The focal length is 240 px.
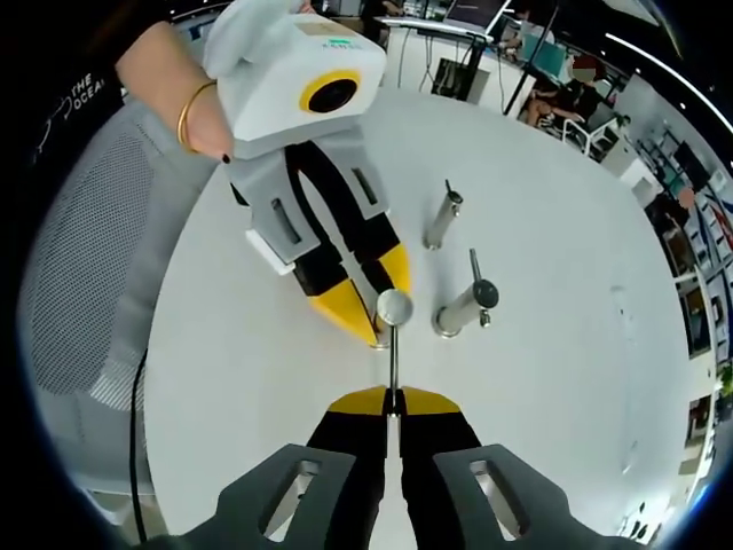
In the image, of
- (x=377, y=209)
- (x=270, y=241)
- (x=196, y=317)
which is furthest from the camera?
(x=196, y=317)

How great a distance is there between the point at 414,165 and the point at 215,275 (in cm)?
25.1

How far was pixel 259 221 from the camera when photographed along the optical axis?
106mm

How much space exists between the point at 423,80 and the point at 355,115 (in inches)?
75.97

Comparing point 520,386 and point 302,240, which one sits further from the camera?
point 520,386

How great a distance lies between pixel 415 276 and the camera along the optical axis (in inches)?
8.20

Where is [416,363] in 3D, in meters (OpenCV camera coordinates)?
(0.027, 0.064, 0.177)

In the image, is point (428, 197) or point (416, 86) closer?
point (428, 197)

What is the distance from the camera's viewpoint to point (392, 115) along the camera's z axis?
0.333 meters

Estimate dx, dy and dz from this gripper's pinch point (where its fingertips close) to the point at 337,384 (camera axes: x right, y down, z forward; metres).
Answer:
(-0.036, 0.014, 0.037)

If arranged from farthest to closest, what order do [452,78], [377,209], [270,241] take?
[452,78] → [377,209] → [270,241]

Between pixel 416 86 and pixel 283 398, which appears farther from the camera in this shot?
pixel 416 86

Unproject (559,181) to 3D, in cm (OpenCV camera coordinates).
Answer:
(33.0, -18.2, 33.5)

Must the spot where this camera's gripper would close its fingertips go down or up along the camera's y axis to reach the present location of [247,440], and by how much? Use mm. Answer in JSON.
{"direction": "down", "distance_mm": 58}

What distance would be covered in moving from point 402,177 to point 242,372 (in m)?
0.254

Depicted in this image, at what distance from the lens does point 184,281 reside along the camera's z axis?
17.6 centimetres

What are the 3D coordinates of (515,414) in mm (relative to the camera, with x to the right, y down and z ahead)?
(117, 117, 164)

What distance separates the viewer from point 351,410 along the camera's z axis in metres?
0.081

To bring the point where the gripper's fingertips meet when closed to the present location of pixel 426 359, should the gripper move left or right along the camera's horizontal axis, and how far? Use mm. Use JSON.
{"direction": "right", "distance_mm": 31}

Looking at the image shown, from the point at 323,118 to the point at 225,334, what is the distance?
171 millimetres

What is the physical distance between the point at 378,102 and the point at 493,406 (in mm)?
470

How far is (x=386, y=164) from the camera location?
26.9 centimetres

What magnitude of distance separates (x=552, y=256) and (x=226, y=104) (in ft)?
1.097

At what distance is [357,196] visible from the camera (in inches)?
5.41

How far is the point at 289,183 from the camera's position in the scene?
11.3 centimetres

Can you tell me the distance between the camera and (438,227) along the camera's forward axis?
19.5 centimetres

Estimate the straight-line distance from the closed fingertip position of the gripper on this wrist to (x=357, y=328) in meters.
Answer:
0.040
